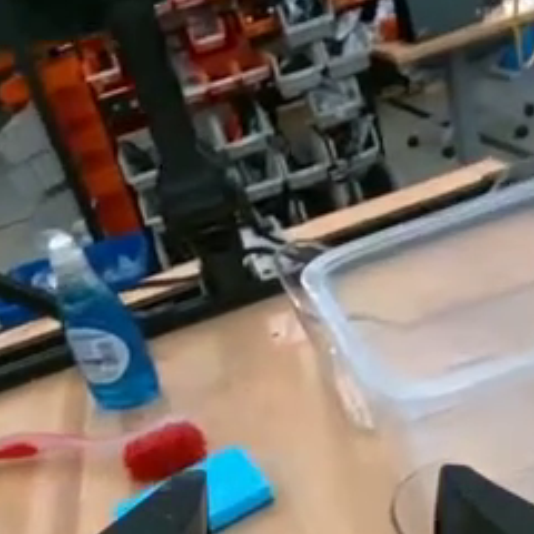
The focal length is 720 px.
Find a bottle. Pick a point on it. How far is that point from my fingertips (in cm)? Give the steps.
Where the fingertips would meet: pixel (315, 494), depth ≈ 10.9 cm
Bottle: pixel (96, 317), depth ≈ 63.3 cm
Ahead = object depth - fingertip depth = 63.3 - 10.9 = 52.4 cm
Right of the fingertips ≈ -14.2 cm
Down from the fingertips ≈ -6.7 cm
Straight-line distance = √(ahead² + right² + down²) = √(52.4² + (-14.2)² + (-6.7)²) = 54.7 cm
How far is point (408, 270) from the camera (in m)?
0.46
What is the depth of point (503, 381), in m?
0.30
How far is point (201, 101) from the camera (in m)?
2.15
